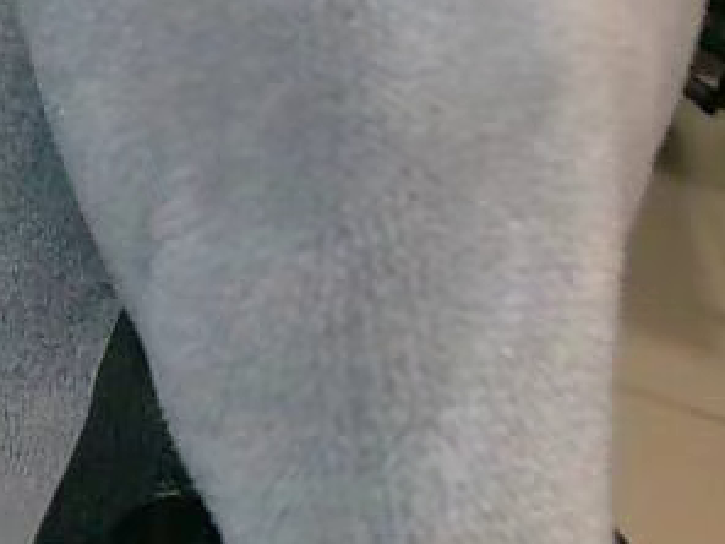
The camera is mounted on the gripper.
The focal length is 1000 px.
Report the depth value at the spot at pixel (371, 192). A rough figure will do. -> 61mm
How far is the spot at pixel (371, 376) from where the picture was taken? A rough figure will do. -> 57mm
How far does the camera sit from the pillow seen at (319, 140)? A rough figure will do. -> 60mm
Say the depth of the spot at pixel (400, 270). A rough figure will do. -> 58mm
